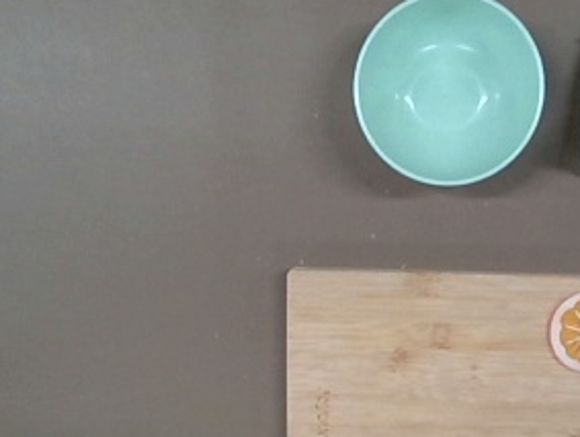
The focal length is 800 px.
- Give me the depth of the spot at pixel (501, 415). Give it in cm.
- About 54.6 centimetres
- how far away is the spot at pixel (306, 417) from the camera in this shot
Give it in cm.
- About 56.9 centimetres
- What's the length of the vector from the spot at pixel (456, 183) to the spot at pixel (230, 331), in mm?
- About 202 millimetres
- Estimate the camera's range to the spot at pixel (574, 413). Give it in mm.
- About 537 millimetres
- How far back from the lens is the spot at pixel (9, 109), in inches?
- About 23.8 inches
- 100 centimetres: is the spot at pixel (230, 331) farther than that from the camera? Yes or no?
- No
